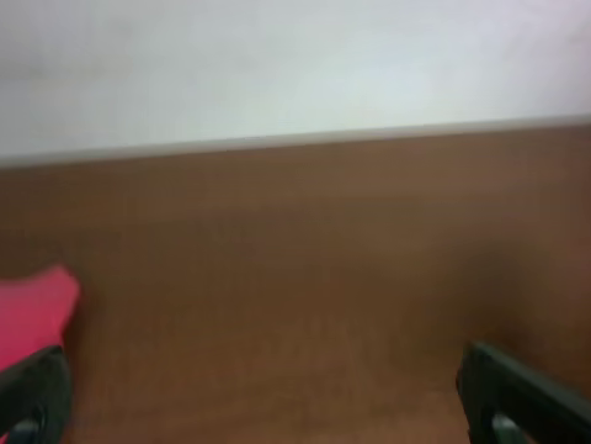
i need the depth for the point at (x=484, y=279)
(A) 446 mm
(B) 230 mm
(A)
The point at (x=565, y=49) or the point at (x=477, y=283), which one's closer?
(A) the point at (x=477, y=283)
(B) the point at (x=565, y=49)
(A)
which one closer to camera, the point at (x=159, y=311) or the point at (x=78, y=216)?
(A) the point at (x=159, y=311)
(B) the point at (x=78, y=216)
(A)
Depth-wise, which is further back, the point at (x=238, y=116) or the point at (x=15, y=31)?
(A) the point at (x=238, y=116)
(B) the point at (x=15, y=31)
(A)
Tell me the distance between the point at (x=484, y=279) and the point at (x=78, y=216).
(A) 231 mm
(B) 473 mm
(B)
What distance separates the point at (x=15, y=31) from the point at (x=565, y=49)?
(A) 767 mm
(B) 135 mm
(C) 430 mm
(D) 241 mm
(A)
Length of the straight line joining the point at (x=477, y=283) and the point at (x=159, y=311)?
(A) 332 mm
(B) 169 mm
(A)
